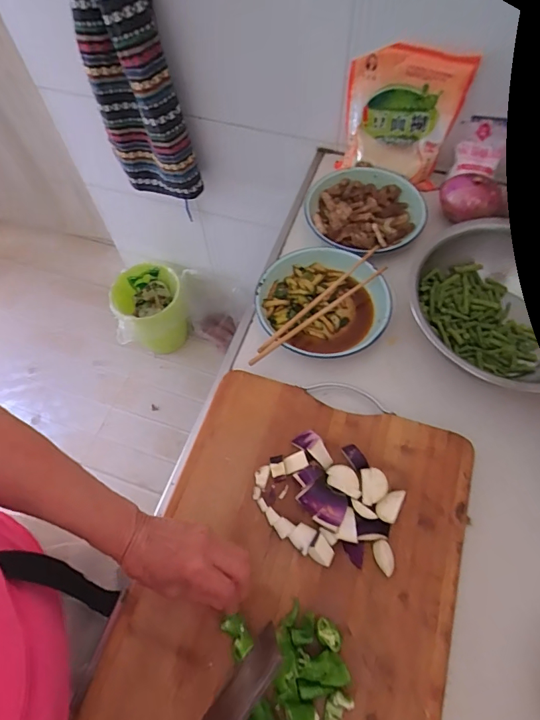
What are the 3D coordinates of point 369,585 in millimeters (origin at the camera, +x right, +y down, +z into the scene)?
(103, 235, 454)

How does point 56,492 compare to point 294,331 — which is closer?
point 56,492

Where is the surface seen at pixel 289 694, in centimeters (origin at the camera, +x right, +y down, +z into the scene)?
(1.8, 30.9, 40.2)

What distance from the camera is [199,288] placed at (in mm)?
1274

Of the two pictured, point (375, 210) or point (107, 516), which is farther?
point (375, 210)

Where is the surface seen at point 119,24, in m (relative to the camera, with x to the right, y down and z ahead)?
(-0.209, -0.468, 0.607)

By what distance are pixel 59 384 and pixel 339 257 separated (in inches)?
42.17

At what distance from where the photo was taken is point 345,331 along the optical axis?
24.17 inches

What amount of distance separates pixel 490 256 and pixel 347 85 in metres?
0.344

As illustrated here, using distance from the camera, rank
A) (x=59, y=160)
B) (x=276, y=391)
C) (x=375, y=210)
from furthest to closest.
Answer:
(x=59, y=160)
(x=375, y=210)
(x=276, y=391)

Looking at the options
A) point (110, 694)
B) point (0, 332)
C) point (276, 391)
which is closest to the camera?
point (110, 694)

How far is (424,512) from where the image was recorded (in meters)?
0.482

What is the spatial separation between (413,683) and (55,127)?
1.223 metres

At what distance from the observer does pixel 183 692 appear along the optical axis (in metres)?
0.417

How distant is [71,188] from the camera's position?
50.12 inches

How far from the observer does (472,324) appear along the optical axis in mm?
597

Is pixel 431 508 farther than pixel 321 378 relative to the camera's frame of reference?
No

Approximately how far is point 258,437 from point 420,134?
0.536 m

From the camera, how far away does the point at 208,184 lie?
991mm

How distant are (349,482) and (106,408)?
1031mm

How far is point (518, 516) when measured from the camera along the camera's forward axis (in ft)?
1.747

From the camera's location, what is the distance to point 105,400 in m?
1.338

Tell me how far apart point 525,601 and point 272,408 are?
14.03 inches
